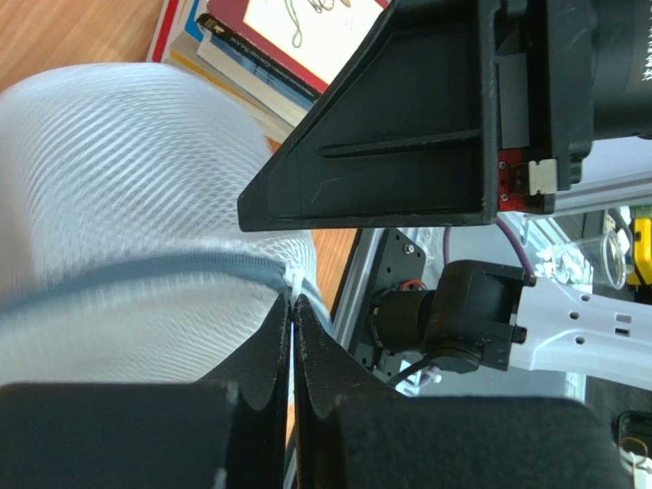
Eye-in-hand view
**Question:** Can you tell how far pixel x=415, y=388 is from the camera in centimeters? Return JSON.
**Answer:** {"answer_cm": 49.3}

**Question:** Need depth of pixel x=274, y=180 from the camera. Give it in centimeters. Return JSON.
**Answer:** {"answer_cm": 14.6}

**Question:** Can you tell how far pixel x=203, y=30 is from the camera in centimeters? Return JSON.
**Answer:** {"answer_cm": 28.7}

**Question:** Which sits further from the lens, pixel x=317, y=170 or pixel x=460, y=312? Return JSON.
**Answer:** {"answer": "pixel x=460, y=312"}

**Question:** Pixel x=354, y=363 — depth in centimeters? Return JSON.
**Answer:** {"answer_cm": 8.9}

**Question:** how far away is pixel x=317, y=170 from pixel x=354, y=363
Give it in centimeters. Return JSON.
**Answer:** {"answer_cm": 7.2}

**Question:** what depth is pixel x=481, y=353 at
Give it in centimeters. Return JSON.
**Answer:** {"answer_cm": 35.6}

